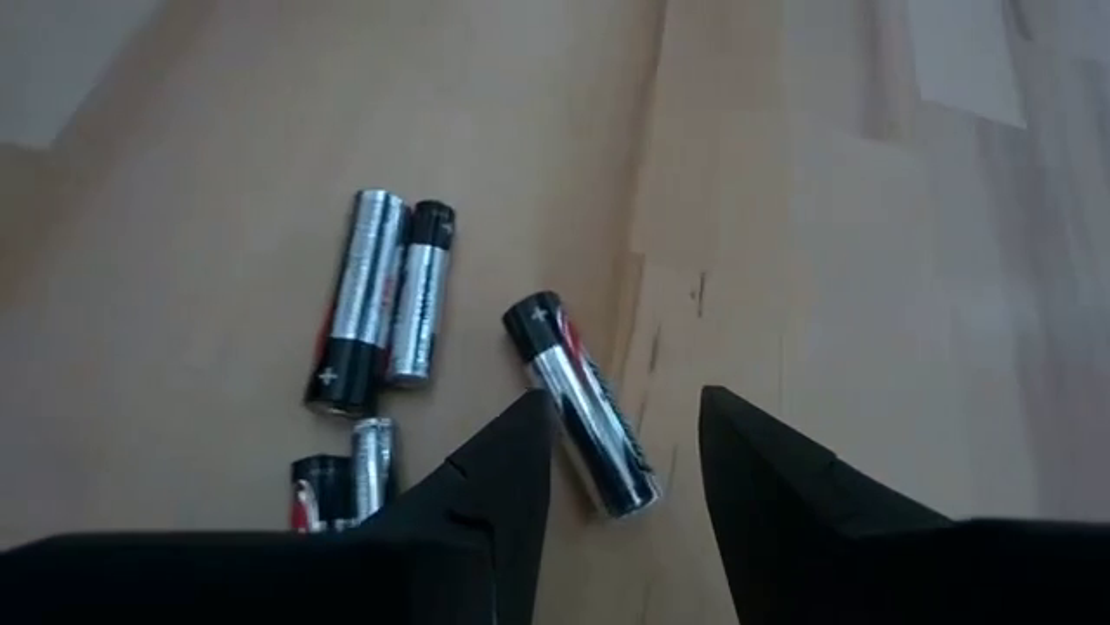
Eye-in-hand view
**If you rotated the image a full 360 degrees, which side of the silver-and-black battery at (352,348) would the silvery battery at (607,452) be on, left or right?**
right

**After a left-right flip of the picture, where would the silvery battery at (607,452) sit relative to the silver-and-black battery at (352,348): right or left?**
left

